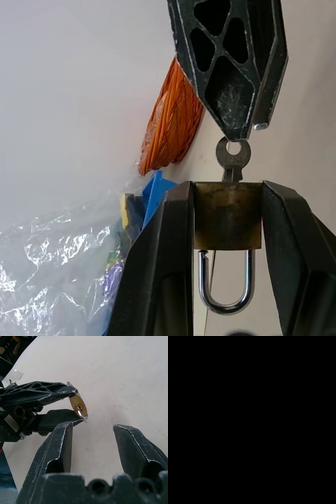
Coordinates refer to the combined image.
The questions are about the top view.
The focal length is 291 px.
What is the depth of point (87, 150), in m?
0.667
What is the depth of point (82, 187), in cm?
63.3
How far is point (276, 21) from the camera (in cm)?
7.7
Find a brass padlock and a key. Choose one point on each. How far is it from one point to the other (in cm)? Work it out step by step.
Brass padlock: at (227, 216), depth: about 10.4 cm
Key: at (233, 159), depth: about 10.9 cm
Gap in the image plane: about 2.1 cm
Depth gap = 10.9 - 10.4 = 0.5 cm
Straight-line distance = sqrt(gap in the image plane^2 + depth gap^2) = sqrt(2.1^2 + 0.5^2) = 2.2 cm
